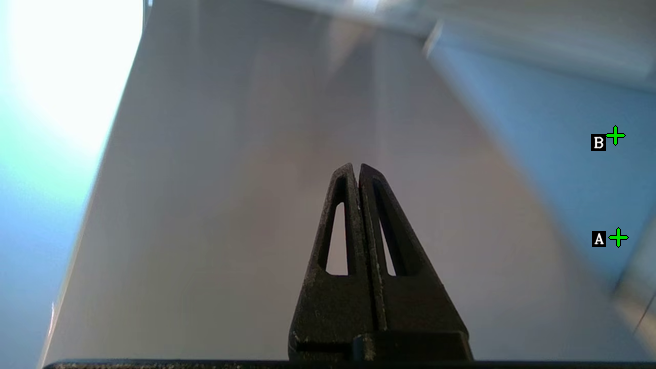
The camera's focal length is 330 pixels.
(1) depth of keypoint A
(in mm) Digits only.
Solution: 786
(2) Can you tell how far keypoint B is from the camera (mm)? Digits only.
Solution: 666
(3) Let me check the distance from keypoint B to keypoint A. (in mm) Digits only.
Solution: 284
